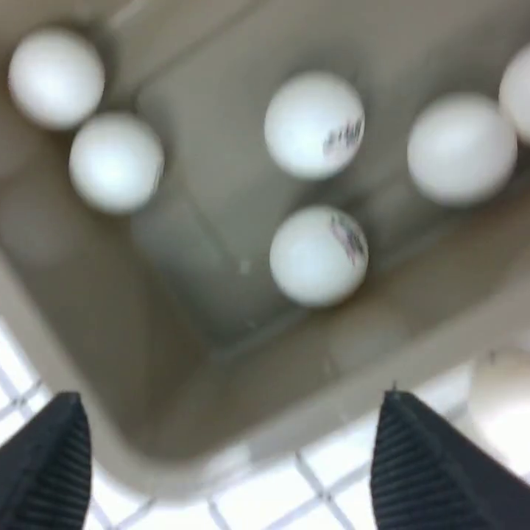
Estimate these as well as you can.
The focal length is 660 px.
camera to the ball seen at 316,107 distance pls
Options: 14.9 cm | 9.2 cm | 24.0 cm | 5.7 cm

24.0 cm

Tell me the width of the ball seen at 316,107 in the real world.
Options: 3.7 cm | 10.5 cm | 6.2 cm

3.7 cm

